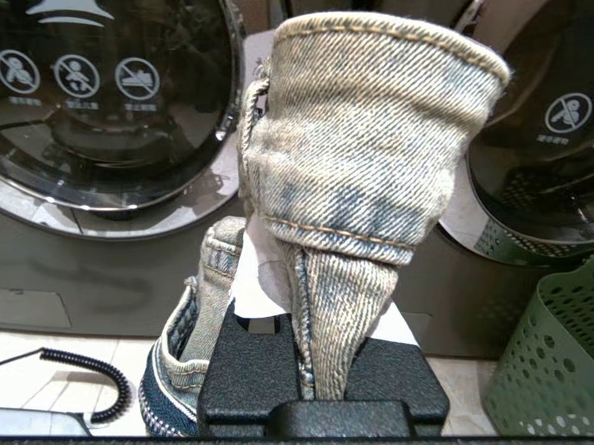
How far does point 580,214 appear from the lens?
2.157 ft

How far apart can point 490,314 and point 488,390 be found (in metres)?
0.14

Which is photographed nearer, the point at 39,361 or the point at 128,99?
the point at 128,99

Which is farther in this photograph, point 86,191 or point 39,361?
point 39,361

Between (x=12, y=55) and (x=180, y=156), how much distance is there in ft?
0.78

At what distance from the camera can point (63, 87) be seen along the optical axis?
495 mm

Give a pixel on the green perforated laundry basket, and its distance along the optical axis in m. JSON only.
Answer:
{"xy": [578, 353], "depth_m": 0.573}

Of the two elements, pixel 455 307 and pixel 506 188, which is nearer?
pixel 506 188

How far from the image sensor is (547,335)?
2.033 ft

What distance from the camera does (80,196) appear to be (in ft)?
1.93

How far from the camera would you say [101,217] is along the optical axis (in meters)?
0.61

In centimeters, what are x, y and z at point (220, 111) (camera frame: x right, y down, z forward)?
(-10.6, -15.1, 53.9)

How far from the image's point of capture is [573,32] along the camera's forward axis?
1.616 ft

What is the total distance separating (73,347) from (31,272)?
20.5 cm

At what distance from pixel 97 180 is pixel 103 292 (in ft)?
0.79

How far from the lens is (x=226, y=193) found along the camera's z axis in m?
0.61

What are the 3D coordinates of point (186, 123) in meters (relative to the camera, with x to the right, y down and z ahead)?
(-0.155, -0.137, 0.546)

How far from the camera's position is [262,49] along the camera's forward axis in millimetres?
492

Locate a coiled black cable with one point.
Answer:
(87, 361)

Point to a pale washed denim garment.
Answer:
(361, 142)
